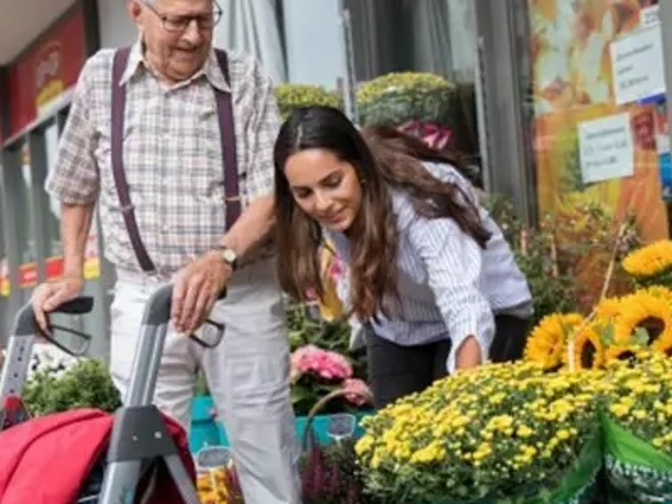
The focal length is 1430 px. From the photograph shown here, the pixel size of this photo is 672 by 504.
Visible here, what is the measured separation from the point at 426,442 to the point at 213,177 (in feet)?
3.94

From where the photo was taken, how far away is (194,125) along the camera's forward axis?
12.4 feet

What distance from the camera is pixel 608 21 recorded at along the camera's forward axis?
609 centimetres

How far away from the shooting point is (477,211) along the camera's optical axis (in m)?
3.55

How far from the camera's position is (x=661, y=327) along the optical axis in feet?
12.6

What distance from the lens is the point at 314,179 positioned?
331 cm

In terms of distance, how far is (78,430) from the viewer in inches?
127

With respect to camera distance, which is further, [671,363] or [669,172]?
[669,172]

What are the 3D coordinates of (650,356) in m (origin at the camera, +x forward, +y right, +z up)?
(3.24, 0.70, -0.23)

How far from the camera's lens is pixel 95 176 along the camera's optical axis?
399cm

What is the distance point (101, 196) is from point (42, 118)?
10.9 metres

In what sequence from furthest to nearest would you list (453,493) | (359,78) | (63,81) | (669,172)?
(63,81)
(359,78)
(669,172)
(453,493)

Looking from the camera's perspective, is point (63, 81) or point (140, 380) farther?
point (63, 81)

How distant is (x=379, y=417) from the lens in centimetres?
312

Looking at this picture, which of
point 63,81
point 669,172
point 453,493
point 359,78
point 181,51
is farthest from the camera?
point 63,81

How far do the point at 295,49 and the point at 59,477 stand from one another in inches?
251

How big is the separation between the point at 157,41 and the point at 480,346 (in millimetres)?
1173

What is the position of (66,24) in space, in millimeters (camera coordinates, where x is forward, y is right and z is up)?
(13501, -2560, 2164)

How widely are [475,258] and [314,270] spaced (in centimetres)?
42

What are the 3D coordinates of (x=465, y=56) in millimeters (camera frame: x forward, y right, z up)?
(7189, 641, 970)

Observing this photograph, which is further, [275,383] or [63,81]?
[63,81]

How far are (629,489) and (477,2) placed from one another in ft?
14.1

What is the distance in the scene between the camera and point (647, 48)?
5.76 metres
